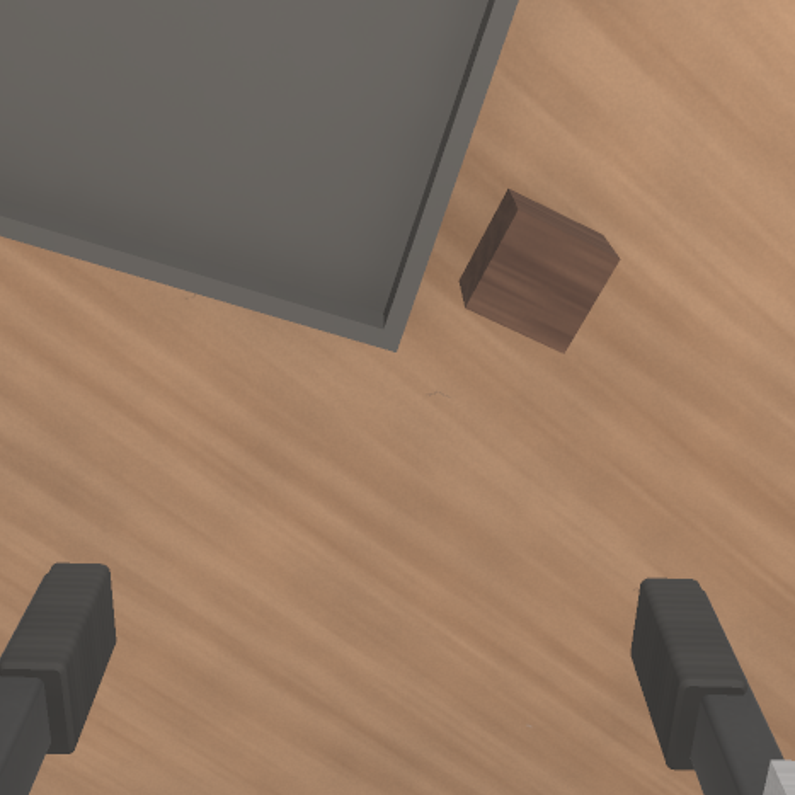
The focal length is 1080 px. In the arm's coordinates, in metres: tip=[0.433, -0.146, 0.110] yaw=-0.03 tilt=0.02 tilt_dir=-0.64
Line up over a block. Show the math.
Block: at (537, 271)
Spot straight below the gripper: (375, 302)
Offset right in the image ≈ 0.033 m
Offset up in the image ≈ 0.013 m
Image right, in the arm's axes = (cos(yaw), sin(yaw)) = (cos(-0.03), sin(-0.03)) = (1.000, -0.030)
Image up, in the arm's axes = (-sin(yaw), cos(yaw)) = (0.030, 1.000)
Move = offset right × image right + offset up × image up = 0.033 × (1.000, -0.030) + 0.013 × (0.030, 1.000) = (0.033, 0.012) m
Goal = tip + move = (0.433, -0.146) + (0.033, 0.012) = (0.466, -0.134) m
Distance to move = √(0.033² + 0.012²) = 0.035 m
Lined up before moving (within 0.02 m)? 0.035 ≥ 0.02, so no
